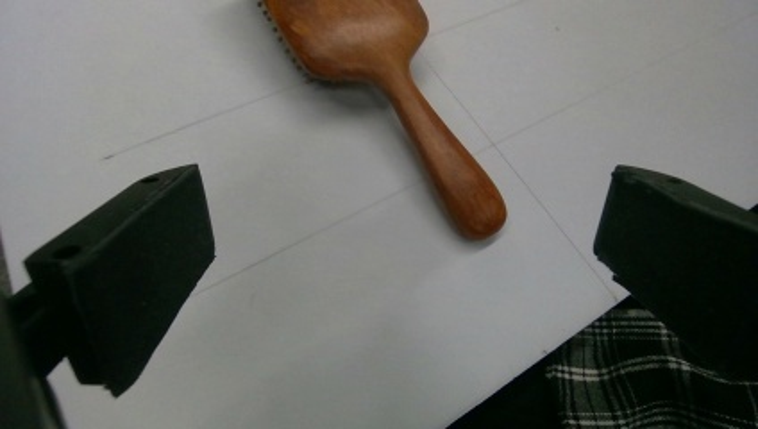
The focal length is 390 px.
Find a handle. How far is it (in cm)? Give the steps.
Location: (467, 190)
Edges: (400, 68), (491, 235)
Apparent size = √((491 - 400)² + (235 - 68)²) = 190 px
Physical size ≈ 9.9 cm
Distance from the camera = focal length · physical size / apparent size = 390 · 9.9 / 190 = 20.3 cm
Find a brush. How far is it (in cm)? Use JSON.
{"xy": [354, 40], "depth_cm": 20.3}
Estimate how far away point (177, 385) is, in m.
0.161
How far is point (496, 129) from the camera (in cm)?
23.3
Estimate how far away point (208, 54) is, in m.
0.238
